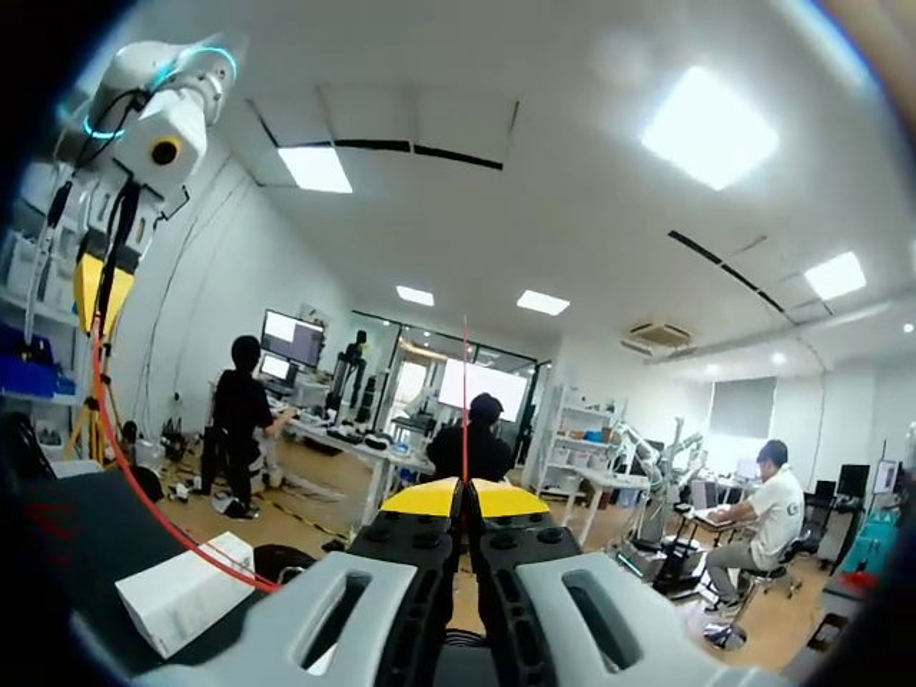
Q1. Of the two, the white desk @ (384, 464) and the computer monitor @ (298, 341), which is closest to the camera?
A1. the white desk

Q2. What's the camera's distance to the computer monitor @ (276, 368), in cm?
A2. 222.7 cm

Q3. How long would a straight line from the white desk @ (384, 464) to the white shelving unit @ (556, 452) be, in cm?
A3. 327.5 cm

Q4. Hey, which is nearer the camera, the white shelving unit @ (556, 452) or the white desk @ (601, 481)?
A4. the white desk

